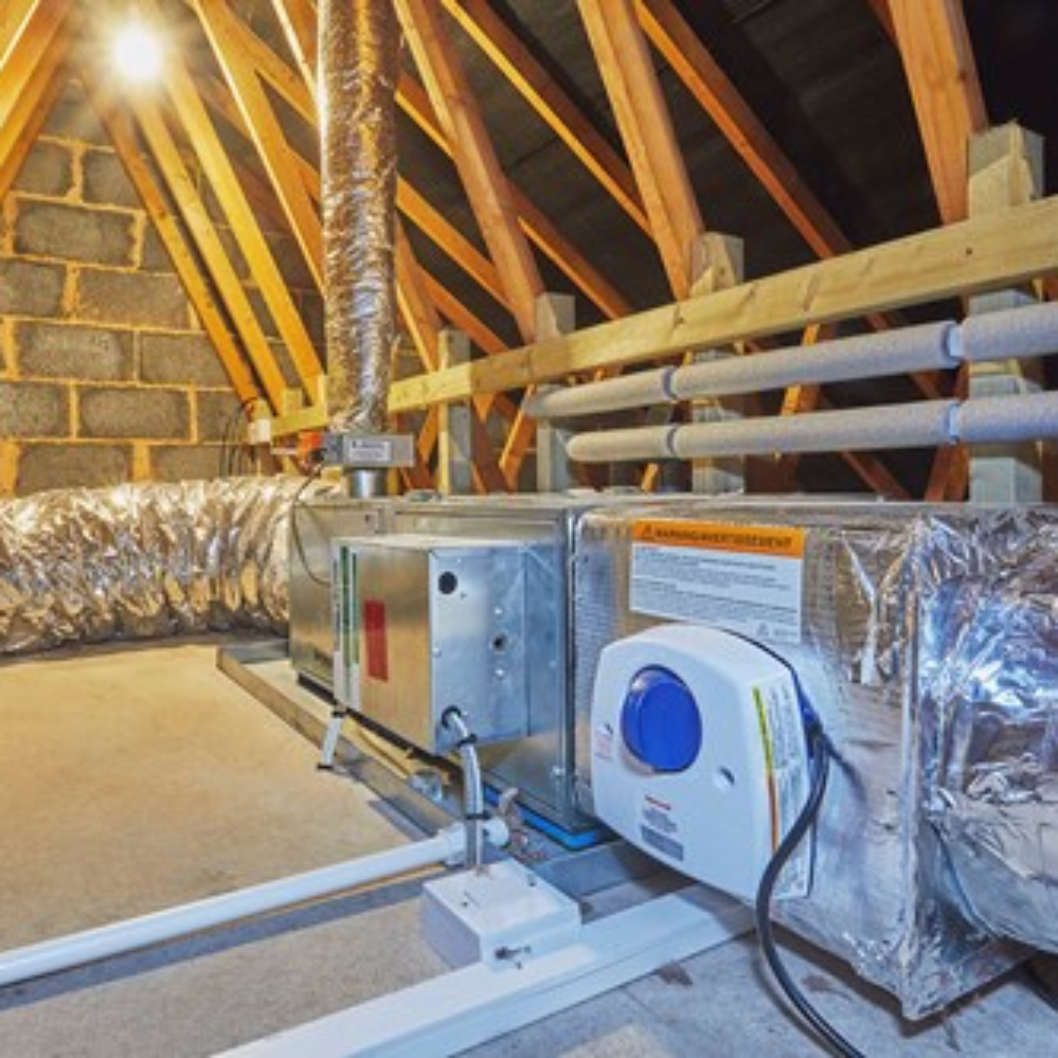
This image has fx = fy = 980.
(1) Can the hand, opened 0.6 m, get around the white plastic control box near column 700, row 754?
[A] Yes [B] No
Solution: [A] Yes
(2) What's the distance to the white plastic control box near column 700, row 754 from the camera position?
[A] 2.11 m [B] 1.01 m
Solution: [B] 1.01 m
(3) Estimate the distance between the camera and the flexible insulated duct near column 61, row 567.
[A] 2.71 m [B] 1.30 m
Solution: [A] 2.71 m
